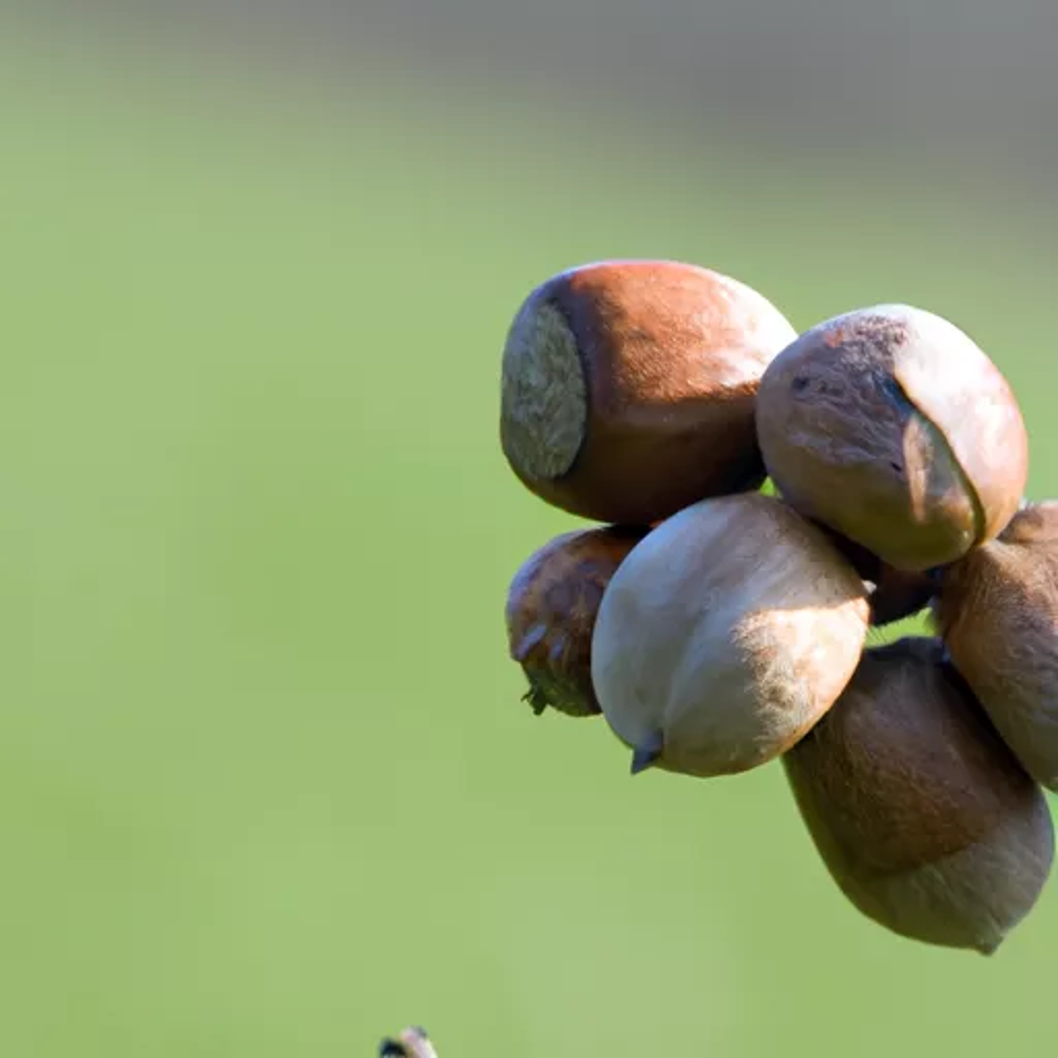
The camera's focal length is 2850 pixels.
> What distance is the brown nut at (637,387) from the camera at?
Roughly 18.4 centimeters
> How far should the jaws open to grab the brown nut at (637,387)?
Roughly 1.7 centimeters
